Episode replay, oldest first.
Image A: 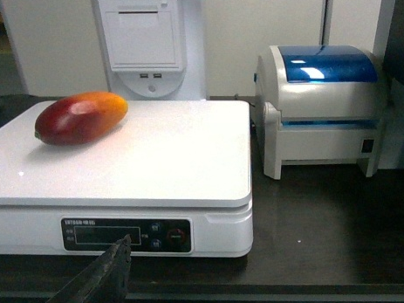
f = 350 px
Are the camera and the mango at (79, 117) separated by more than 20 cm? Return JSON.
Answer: {"value": true}
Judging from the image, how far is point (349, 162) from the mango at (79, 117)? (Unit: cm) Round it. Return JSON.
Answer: {"value_cm": 39}
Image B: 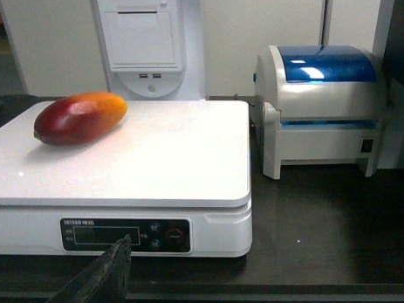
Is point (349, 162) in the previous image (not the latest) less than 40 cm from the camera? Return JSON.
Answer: {"value": false}
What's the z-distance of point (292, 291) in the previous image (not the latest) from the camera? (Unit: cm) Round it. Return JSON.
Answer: {"value_cm": 36}
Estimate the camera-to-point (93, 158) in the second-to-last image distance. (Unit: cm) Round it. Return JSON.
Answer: {"value_cm": 43}
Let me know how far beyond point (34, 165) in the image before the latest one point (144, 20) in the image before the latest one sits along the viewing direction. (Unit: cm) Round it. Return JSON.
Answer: {"value_cm": 16}
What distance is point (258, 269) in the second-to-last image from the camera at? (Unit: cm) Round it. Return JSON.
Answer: {"value_cm": 37}
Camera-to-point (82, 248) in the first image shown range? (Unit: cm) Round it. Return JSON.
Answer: {"value_cm": 37}
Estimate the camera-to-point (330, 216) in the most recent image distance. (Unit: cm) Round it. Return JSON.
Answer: {"value_cm": 45}
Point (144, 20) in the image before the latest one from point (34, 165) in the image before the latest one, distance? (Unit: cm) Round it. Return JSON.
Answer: {"value_cm": 30}
